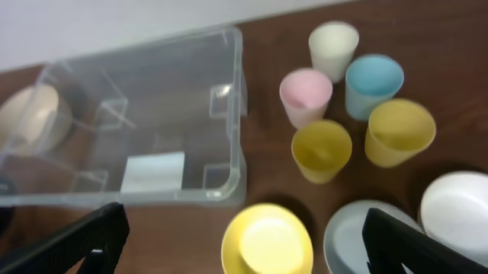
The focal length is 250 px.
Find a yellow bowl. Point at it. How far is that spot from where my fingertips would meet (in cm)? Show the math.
Where the fingertips would meet: at (241, 226), depth ~ 9.5 cm
Yellow bowl: at (267, 243), depth ~ 36.1 cm
Ahead = object depth - fingertip depth = 36.1 - 9.5 = 26.6 cm
Right of the fingertips ~ 3.7 cm
Down from the fingertips ~ 12.2 cm
Straight-line distance = sqrt(ahead**2 + right**2 + down**2) = sqrt(26.6**2 + 3.7**2 + 12.2**2) = 29.5 cm
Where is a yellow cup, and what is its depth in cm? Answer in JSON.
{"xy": [400, 134], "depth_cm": 35.6}
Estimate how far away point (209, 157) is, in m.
0.448
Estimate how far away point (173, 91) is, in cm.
50.6
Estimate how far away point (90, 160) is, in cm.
50.9
